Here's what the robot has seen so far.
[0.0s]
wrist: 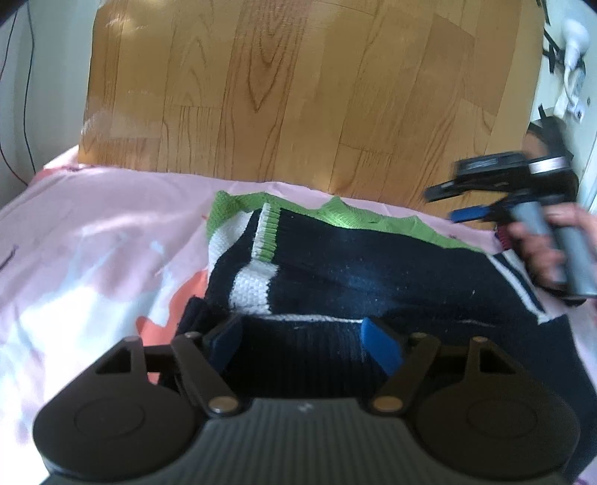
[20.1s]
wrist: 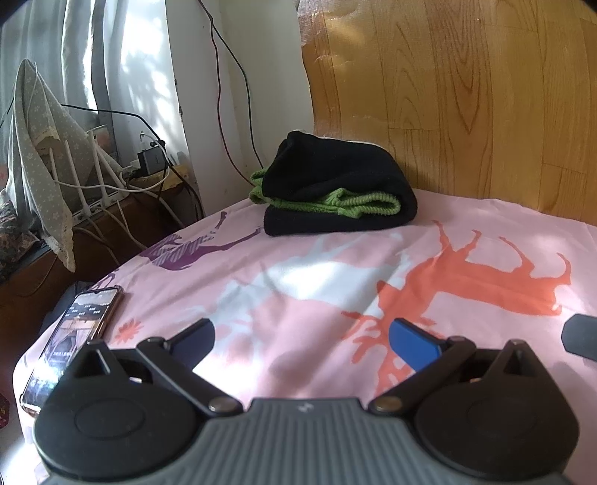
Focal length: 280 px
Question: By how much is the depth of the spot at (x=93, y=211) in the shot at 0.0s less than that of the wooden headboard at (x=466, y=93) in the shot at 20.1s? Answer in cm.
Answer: 8.3

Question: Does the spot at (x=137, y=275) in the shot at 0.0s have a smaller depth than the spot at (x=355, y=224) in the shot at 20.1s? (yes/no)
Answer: yes

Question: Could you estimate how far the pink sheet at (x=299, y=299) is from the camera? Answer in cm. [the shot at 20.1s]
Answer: 21.2

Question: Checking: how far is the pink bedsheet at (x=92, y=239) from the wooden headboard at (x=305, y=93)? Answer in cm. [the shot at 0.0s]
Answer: 31.3

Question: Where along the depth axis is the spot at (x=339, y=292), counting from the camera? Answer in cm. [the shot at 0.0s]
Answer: 18.6

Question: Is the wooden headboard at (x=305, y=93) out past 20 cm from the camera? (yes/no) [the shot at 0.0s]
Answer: yes

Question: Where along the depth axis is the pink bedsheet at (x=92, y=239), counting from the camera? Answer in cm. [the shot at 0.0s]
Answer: 19.2

